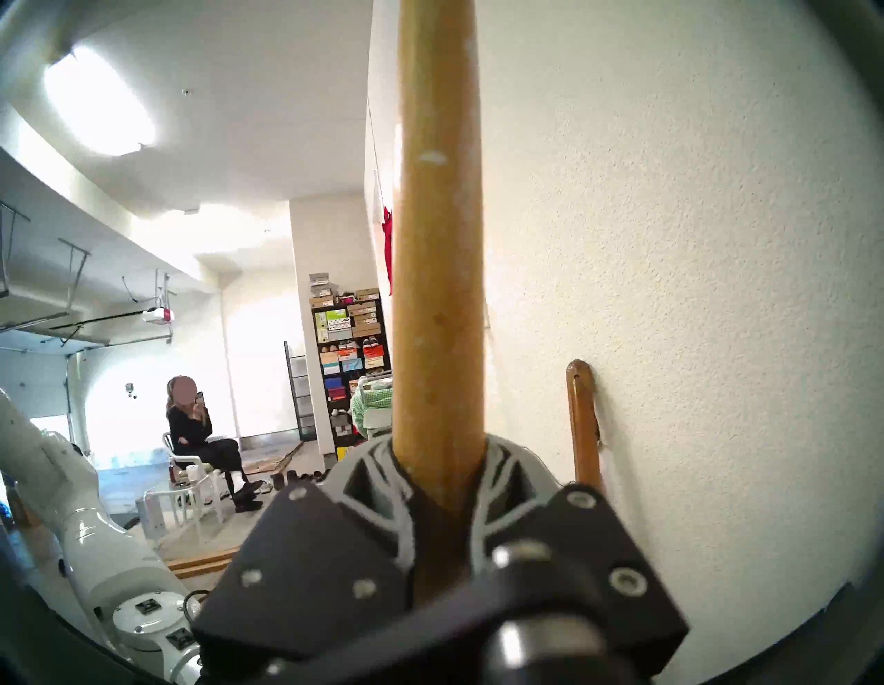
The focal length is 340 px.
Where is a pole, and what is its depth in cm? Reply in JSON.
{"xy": [437, 258], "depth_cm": 8.7}
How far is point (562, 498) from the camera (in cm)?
7.6
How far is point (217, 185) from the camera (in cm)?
327.8
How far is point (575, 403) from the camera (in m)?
0.422
